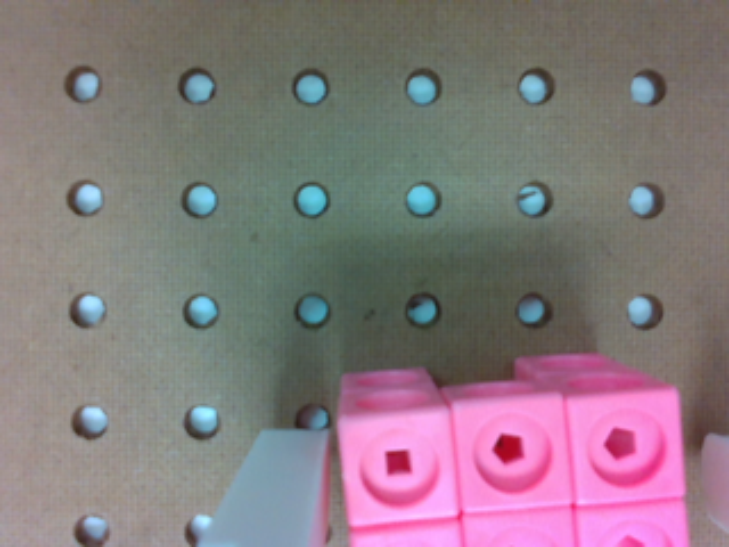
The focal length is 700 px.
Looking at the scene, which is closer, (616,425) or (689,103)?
(616,425)

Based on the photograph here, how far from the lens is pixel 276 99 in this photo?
0.515 feet

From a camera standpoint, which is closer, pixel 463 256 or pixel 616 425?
pixel 616 425

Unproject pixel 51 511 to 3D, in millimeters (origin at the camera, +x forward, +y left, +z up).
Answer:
(160, 71, -54)

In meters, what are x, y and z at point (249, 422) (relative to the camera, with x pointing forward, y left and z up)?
(0.160, 0.027, -0.034)

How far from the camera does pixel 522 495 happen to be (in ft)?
0.395

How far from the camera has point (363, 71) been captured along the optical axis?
0.157m

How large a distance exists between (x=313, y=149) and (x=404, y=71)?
0.027 meters

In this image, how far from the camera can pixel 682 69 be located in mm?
158

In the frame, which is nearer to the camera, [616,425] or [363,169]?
[616,425]

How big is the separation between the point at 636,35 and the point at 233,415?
12.5 cm

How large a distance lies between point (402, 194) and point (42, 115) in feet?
0.269

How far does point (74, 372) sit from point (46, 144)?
0.051 m

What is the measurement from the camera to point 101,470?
0.159m

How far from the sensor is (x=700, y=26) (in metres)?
0.158

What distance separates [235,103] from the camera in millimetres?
157

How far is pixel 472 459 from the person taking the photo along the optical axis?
121 millimetres

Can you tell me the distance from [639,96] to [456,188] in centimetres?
4.7

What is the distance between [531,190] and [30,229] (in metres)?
0.113

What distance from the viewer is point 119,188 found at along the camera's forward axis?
0.515 feet

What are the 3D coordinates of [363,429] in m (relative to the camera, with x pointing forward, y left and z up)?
(0.121, 0.000, -0.027)
